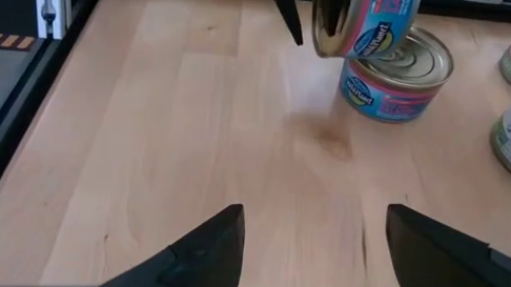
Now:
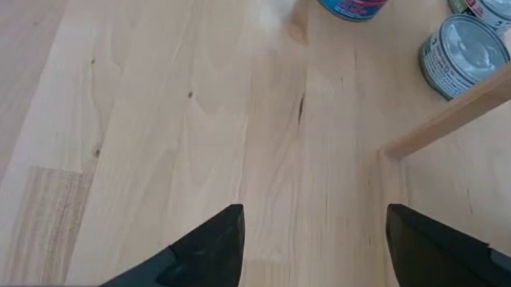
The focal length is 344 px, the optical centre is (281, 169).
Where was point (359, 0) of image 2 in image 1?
[403, 101]
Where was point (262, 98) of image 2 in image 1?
[312, 243]
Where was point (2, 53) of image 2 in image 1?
[1, 248]
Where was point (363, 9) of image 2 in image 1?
[410, 109]
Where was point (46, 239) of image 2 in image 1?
out of view
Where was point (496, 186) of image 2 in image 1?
out of view
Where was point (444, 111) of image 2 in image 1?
out of view
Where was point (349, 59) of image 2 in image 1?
[409, 168]
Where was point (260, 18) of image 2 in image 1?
[293, 143]
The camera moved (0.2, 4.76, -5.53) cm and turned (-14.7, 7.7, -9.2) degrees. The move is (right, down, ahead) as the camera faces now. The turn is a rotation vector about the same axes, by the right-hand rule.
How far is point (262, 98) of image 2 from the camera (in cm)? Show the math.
Same point in image 1: (312, 243)
Lens distortion: small
Without the rotation = (312, 243) rotated by (14.7, -7.7, 9.2) degrees = (261, 154)
Disparity in y = 154 − 98 = 56 px
Pixels from centre = 154 − 169 = -15 px
Depth = (focal length × move down − pixels from centre × move ahead) ÷ disparity = (344 × 4.76 − (-15) × (-5.53)) ÷ 56 = (1637.44 − 82.95) ÷ 56 = 1554.49 ÷ 56 = 27.8 cm
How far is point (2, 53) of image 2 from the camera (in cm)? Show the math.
Same point in image 1: (1, 248)
Lens distortion: small
Without the rotation = (1, 248) rotated by (14.7, -7.7, 9.2) degrees = (-85, 108)
Disparity in x = -85 − 2 = -87 px
Pixels from centre = -85 − 281 = -366 px
Depth = (focal length × move right − pixels from centre × move ahead) ÷ disparity = (344 × 0.2 − (-366) × (-5.53)) ÷ (-87) = (68.8 − 2023.98) ÷ (-87) = -1955.18 ÷ (-87) = 22.5 cm
